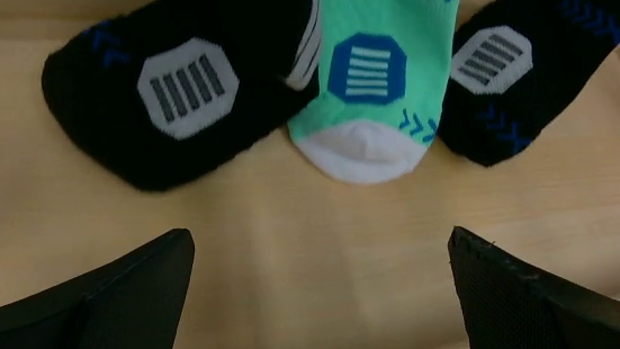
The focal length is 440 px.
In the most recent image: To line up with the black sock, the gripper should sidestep right.
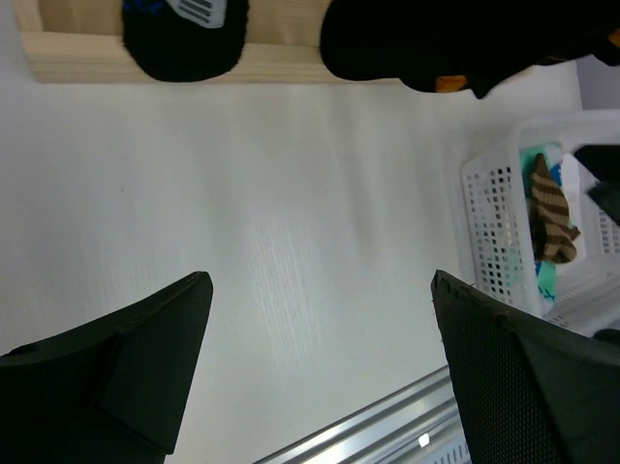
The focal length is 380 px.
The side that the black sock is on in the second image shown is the left.
